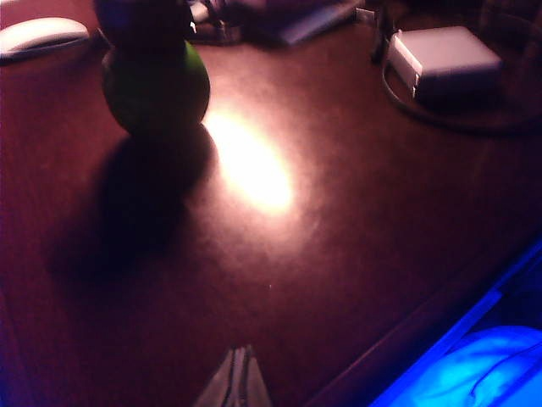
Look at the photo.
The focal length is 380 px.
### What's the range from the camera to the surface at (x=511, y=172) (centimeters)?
It's 28.1 cm away.

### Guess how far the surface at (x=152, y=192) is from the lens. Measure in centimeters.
27.4 cm, roughly.

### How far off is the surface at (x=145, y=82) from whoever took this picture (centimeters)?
26.8 cm from the camera.

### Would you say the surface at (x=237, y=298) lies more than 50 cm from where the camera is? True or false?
False.

